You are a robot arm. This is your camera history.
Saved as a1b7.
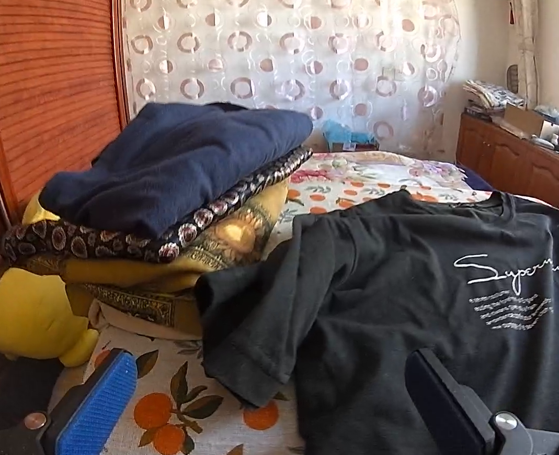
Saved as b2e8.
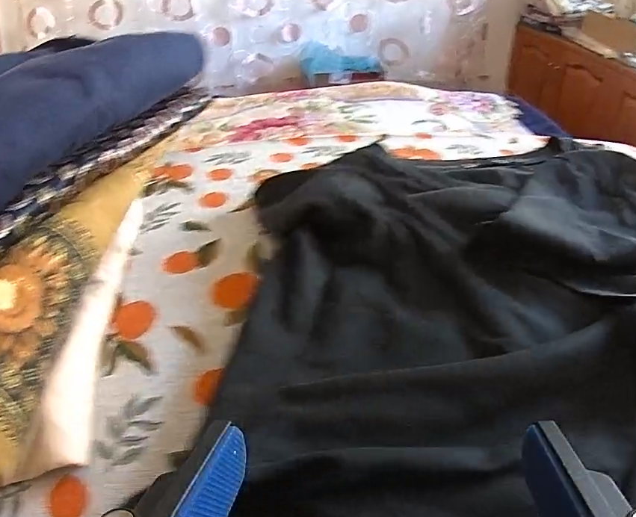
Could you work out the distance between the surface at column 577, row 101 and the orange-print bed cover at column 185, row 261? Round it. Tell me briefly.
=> Straight line: 199cm.
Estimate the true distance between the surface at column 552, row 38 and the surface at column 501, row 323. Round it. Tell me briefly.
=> Somewhere around 215cm.
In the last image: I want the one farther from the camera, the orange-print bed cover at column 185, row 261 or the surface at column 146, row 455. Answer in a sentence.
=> That would be the orange-print bed cover at column 185, row 261.
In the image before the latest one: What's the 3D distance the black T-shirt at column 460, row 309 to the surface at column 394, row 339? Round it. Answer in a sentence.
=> They're about 8cm apart.
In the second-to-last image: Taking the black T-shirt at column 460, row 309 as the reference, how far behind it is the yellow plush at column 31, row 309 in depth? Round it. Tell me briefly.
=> By about 13cm.
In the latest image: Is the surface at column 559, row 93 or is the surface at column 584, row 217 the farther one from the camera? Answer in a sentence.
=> The surface at column 559, row 93 is further away.
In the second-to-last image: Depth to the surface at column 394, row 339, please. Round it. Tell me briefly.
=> Close to 19cm.
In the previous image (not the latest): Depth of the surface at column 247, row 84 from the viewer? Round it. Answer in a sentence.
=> That's 198cm.
